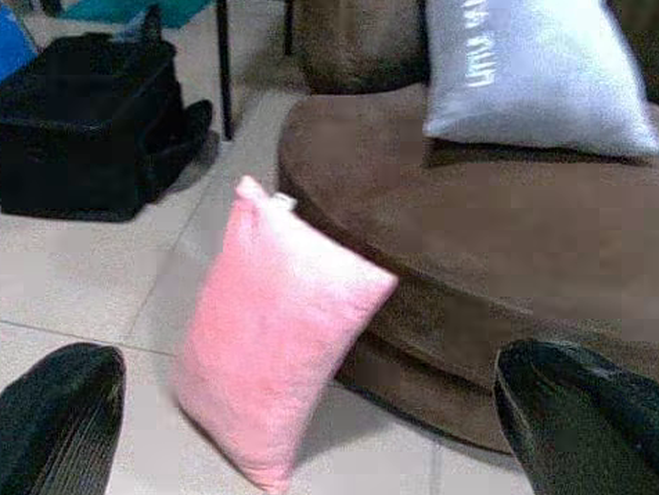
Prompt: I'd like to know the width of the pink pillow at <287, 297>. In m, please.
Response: The pink pillow at <287, 297>: about 0.212 m.

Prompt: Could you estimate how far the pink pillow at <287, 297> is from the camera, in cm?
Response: 69.1 cm from the camera.

